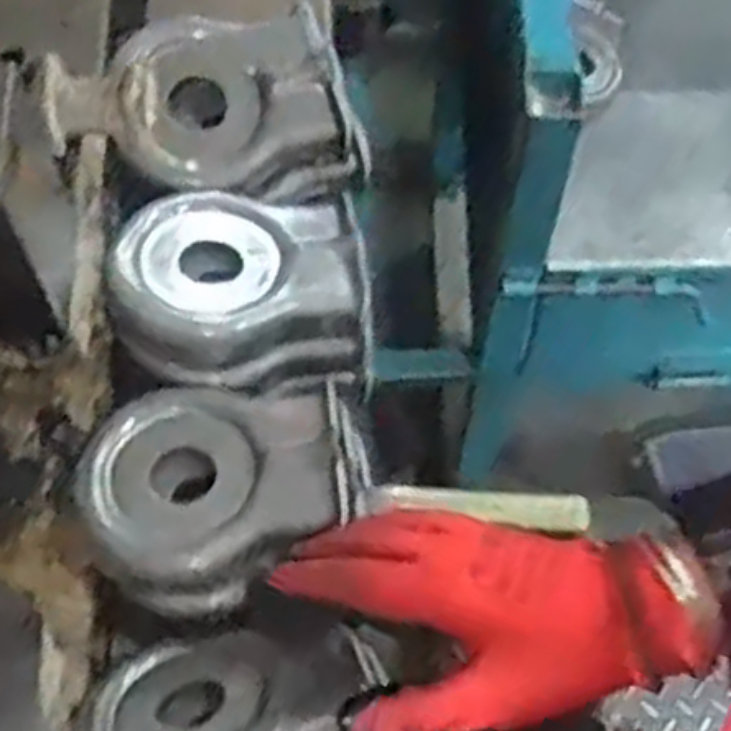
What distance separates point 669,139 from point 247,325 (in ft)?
2.458

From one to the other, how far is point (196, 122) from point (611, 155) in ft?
2.044

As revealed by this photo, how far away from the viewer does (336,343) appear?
579 millimetres

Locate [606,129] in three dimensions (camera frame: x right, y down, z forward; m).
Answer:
(0.243, -0.238, 1.175)

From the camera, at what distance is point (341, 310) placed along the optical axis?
22.34 inches

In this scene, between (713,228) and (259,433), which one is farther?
(713,228)

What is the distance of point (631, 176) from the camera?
1.159 meters

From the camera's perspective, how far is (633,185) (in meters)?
1.156

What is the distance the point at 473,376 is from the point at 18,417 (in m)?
0.585

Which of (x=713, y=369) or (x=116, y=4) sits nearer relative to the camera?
(x=116, y=4)

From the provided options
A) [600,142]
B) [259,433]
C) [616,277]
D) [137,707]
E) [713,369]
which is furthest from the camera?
[600,142]

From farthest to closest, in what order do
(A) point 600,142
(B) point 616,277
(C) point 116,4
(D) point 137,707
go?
(A) point 600,142 > (B) point 616,277 > (C) point 116,4 > (D) point 137,707

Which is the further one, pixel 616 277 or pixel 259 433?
pixel 616 277

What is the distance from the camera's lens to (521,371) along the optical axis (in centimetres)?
108.4

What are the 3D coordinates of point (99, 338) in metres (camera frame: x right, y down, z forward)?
(-0.133, -0.013, 0.595)

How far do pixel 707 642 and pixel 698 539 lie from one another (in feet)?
0.125

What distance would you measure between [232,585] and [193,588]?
17mm

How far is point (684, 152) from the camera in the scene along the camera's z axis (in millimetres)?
1180

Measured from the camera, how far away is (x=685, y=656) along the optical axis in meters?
0.417

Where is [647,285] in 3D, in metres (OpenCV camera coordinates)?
(0.226, -0.064, 0.927)

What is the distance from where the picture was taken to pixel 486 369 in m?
1.087

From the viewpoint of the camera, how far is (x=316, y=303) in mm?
564

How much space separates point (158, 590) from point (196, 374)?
109 millimetres
